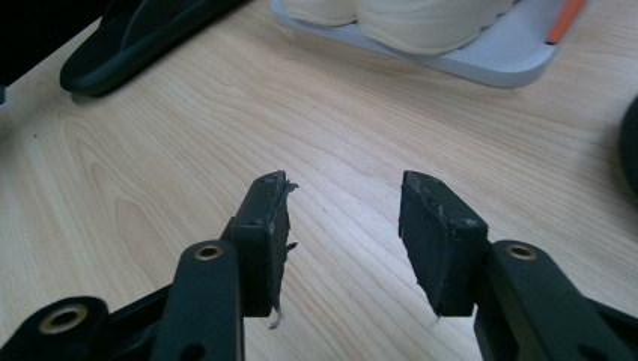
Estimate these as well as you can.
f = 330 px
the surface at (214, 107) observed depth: 0.27 metres
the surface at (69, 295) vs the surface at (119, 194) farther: the surface at (119, 194)
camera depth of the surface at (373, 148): 0.21 metres
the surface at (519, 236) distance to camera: 0.16 metres
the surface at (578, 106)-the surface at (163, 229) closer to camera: the surface at (578, 106)
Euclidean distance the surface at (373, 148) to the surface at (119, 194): 0.20 metres
